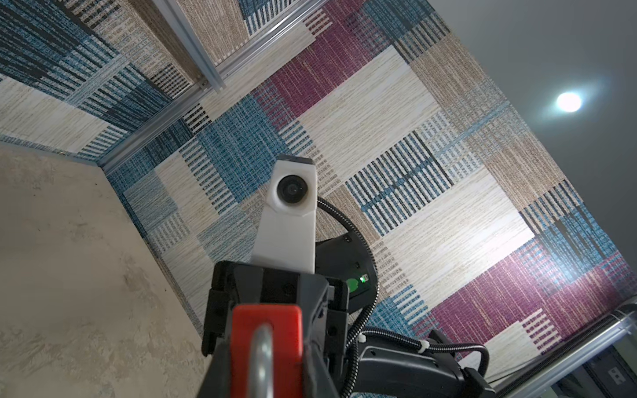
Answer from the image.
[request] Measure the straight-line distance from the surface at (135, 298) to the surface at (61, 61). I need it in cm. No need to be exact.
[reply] 43 cm
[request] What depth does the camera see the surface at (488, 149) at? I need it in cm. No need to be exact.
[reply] 80 cm
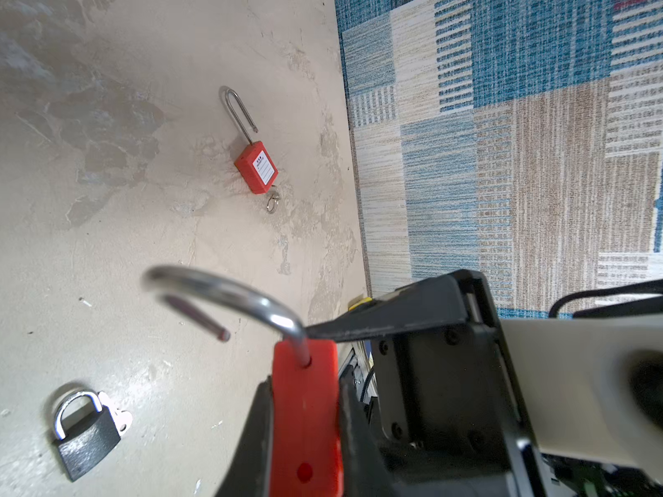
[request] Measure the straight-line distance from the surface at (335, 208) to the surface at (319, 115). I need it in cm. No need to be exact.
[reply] 16 cm
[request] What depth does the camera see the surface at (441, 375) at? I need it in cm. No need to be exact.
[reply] 14 cm
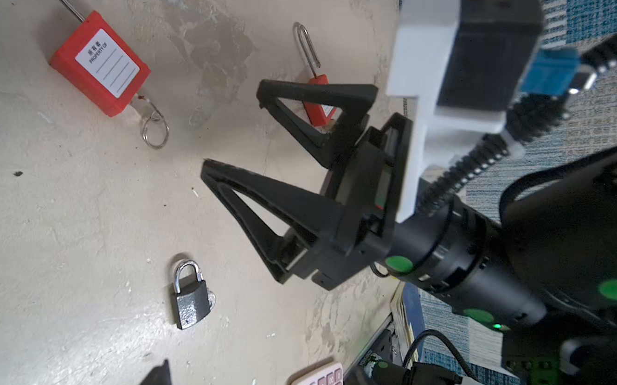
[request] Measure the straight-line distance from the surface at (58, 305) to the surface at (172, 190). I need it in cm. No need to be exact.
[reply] 11 cm
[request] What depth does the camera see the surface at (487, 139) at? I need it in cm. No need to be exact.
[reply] 14 cm
